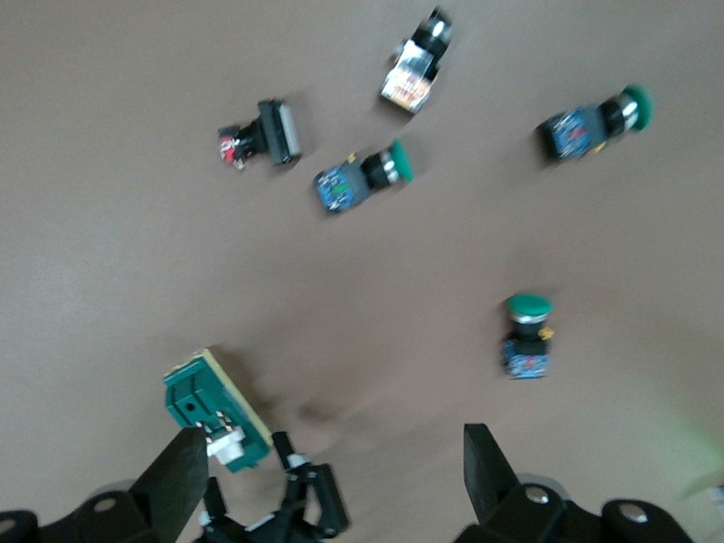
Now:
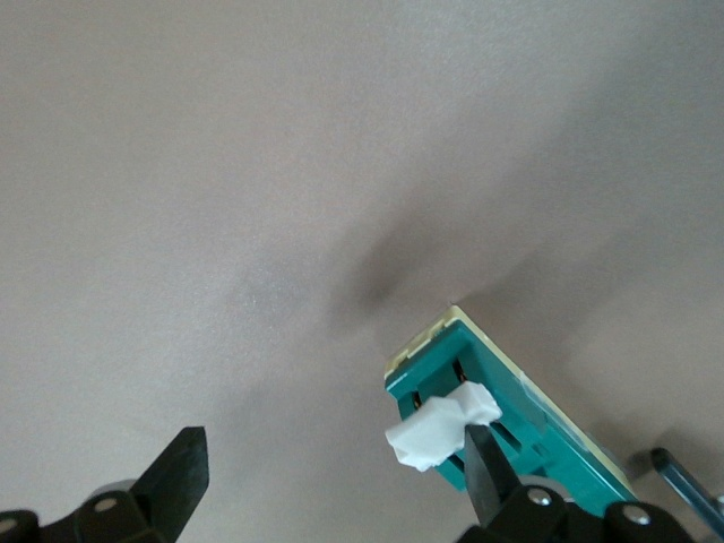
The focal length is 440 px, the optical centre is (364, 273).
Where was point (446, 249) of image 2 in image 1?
[205, 323]
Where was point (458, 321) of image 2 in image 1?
[201, 357]
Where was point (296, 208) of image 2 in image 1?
[137, 290]
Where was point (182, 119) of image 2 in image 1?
[87, 236]
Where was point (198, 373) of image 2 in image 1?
[65, 357]
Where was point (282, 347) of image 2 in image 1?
[116, 352]
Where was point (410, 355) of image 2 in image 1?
[178, 368]
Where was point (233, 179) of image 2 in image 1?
[108, 269]
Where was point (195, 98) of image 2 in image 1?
[96, 229]
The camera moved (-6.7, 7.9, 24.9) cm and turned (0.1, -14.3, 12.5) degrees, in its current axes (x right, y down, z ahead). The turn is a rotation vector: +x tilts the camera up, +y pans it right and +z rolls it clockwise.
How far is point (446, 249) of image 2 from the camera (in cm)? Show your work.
Same point in image 1: (205, 323)
Lens distortion: small
Corrected for the turn = (205, 323) rotated by (-0.1, 14.3, -12.5) degrees = (334, 341)
Parallax in x = 334 - 446 = -112 px
Pixels from centre = 334 - 364 = -30 px
Depth = (focal length * move right - pixels from centre * move ahead) / parallax = (440 * (-6.7) - (-30) * 24.9) / (-112) = (-2948 - (-747)) / (-112) = -2201 / (-112) = 19.7 cm
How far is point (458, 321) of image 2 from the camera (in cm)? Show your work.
Same point in image 1: (201, 357)
Lens distortion: small
Corrected for the turn = (201, 357) rotated by (-0.1, 14.3, -12.5) degrees = (337, 373)
Parallax in x = 337 - 458 = -121 px
Pixels from centre = 337 - 364 = -27 px
Depth = (focal length * move right - pixels from centre * move ahead) / parallax = (440 * (-6.7) - (-27) * 24.9) / (-121) = (-2948 - (-672.3)) / (-121) = -2275.7 / (-121) = 18.8 cm
